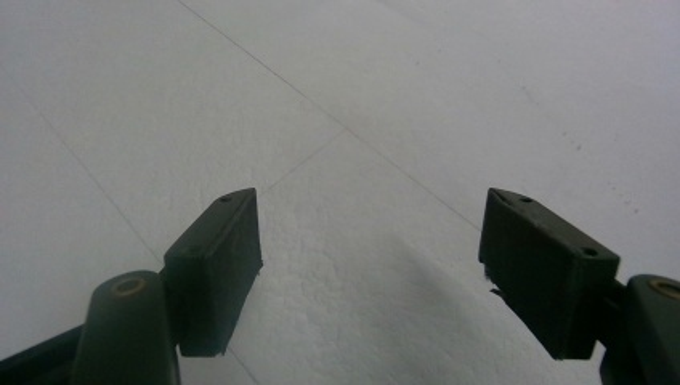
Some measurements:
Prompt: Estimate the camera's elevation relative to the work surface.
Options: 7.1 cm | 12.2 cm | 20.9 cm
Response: 12.2 cm

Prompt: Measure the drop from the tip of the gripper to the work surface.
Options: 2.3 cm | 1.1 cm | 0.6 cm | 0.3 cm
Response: 2.3 cm

